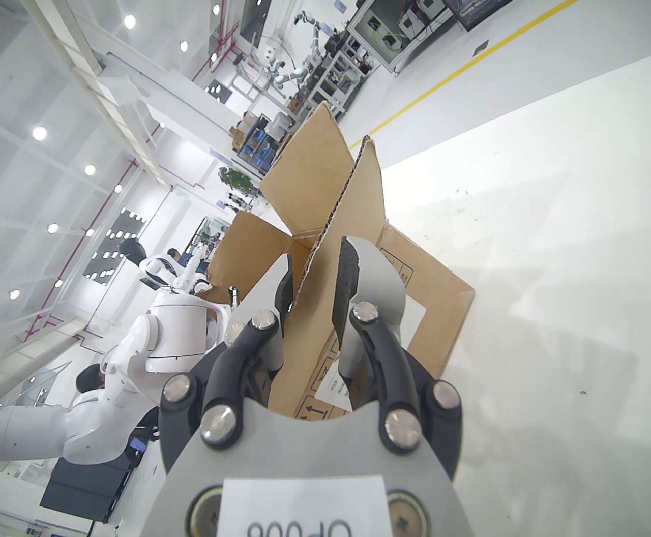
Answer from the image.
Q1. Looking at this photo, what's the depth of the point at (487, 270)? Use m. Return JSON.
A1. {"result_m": 0.29}

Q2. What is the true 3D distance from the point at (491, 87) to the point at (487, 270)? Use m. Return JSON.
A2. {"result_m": 1.81}

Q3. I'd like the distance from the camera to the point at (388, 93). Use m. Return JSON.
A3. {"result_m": 3.10}

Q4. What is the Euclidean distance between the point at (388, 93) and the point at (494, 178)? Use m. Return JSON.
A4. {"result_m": 3.53}

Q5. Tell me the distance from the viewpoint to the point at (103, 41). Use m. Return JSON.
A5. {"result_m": 4.24}

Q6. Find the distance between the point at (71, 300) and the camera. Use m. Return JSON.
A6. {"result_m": 6.57}

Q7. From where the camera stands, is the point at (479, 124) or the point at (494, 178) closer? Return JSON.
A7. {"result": "point at (494, 178)"}

